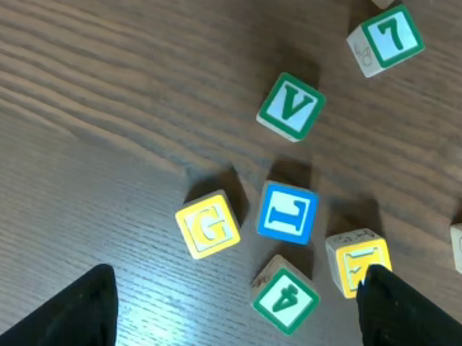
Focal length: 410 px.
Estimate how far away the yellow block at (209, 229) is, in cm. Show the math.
Real size: about 3.2 cm
Opposite edges: (197, 200), (219, 250)
Size in the image = sqrt((219 - 197)^2 + (250 - 200)^2) = 55 px
Depth = focal length * real size / size in the image = 410 * 3.2 / 55 = 23.9 cm
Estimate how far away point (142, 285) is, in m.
0.268
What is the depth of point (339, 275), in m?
0.241
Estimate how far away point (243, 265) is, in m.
0.268
